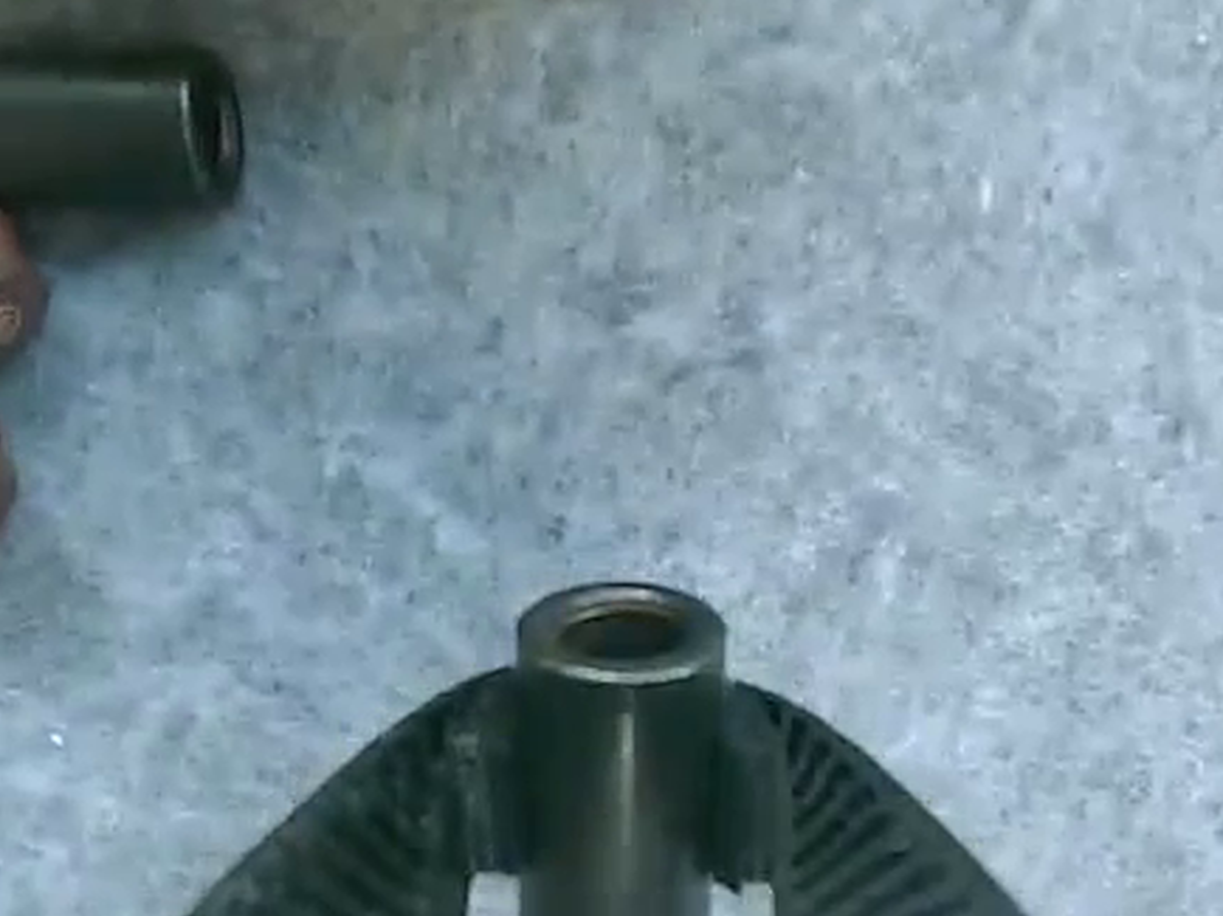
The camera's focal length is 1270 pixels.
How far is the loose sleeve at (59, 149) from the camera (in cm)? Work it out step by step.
Actual size ≈ 2.0 cm
Endpoints: (58, 210), (62, 39)
Size in pixels = √((62 - 58)² + (210 - 39)²) = 171 px
Distance from the camera = focal length × actual size / size in pixels = 1270 × 2.0 / 171 = 14.9 cm
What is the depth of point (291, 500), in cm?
15.5
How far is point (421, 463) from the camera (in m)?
0.156
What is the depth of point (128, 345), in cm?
15.6
